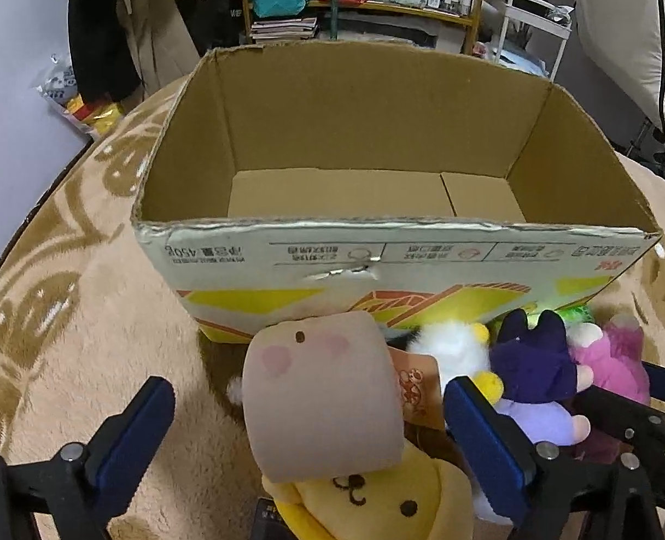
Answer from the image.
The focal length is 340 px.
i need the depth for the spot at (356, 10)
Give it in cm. Somewhere near 77.9cm.
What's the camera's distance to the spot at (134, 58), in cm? It's 71.3cm away.
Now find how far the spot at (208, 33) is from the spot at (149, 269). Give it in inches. It's about 39.4in.
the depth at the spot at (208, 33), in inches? The camera is 32.4in from the spot at (208, 33).
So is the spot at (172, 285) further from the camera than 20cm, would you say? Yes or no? No
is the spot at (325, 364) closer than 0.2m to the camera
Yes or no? Yes
